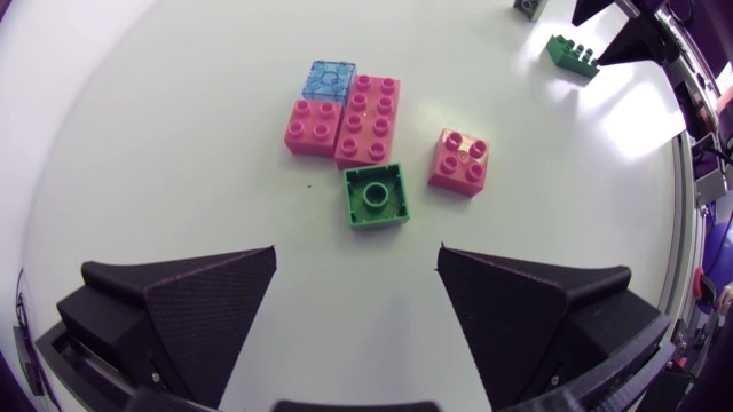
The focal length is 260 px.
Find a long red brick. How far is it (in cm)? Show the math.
Position in the image: (367, 118)
Edges: (344, 118), (393, 127)
Apparent span = √((393 - 344)² + (127 - 118)²) = 50 px
Physical span ≈ 3.0 cm
Distance = focal length · physical span / apparent span = 260 · 3.0 / 50 = 15.6 cm
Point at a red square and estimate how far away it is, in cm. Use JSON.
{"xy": [312, 126], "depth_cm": 15.4}
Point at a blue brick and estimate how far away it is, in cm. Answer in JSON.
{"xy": [329, 79], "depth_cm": 16.6}
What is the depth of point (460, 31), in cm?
19.8
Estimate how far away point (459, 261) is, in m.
0.094
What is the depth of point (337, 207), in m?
0.158
